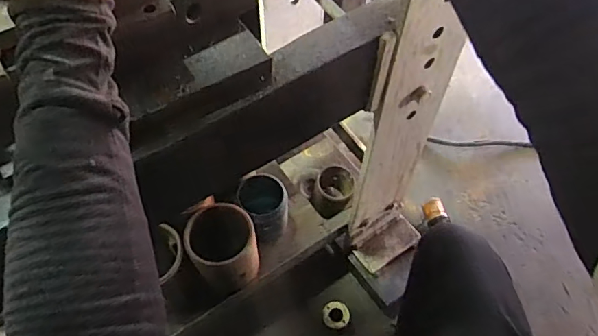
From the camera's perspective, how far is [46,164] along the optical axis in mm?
286

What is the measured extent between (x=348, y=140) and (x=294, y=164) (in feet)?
0.478

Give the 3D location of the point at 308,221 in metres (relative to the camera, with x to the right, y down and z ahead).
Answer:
(0.019, 0.105, 0.947)

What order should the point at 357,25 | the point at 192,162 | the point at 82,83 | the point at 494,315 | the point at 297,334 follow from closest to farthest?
the point at 82,83 < the point at 357,25 < the point at 494,315 < the point at 192,162 < the point at 297,334

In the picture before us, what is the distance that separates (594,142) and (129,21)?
35.5 centimetres

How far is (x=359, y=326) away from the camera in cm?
96.3

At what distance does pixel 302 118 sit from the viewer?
81.6 centimetres

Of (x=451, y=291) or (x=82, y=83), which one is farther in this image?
(x=451, y=291)

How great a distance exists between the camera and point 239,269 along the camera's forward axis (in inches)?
31.85

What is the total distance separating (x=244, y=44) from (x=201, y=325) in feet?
2.119

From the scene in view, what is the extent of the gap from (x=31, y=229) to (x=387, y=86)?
42.3cm

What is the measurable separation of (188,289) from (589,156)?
0.703 m

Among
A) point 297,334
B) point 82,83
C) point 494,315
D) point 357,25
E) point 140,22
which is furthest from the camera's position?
point 297,334

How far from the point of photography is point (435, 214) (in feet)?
3.466

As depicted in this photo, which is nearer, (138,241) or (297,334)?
(138,241)

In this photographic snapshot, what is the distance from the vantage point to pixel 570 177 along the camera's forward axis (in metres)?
0.200

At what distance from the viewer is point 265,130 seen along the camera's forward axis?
83.8cm

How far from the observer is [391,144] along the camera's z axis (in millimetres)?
734

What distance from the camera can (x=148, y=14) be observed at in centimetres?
40.7

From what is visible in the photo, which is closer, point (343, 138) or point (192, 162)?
point (192, 162)

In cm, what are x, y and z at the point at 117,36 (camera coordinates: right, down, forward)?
(-15.1, -11.0, 40.4)

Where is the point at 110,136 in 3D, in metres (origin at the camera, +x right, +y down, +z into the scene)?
(-0.121, -0.020, 0.312)

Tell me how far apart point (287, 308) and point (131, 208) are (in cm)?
71.6
